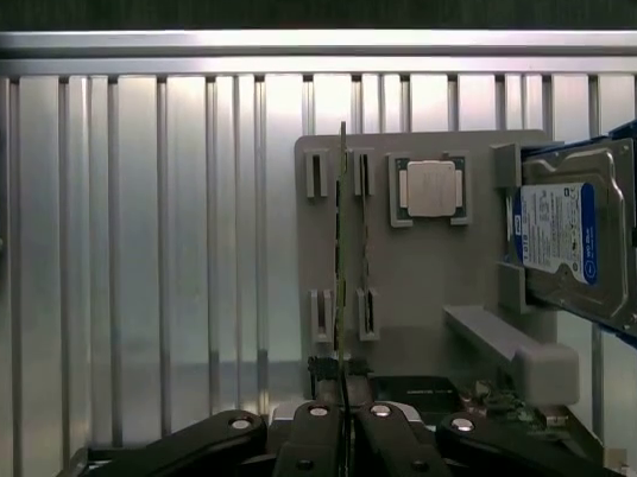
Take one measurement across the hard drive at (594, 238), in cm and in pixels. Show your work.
True size ≈ 10.3 cm
Edges: (592, 319), (598, 139)
Size in pixels = √((598 − 592)² + (319 − 139)²) = 180 px
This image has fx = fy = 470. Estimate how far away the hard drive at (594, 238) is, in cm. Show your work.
Depth = focal length × true size ÷ size in pixels = 470 × 10.3 ÷ 180 = 26.9 cm
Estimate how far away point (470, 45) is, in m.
0.387
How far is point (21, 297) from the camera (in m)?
0.374
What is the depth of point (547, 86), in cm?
39.4
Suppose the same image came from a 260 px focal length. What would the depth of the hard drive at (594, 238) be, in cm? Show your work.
Depth = focal length × true size ÷ size in pixels = 260 × 10.3 ÷ 180 = 14.9 cm
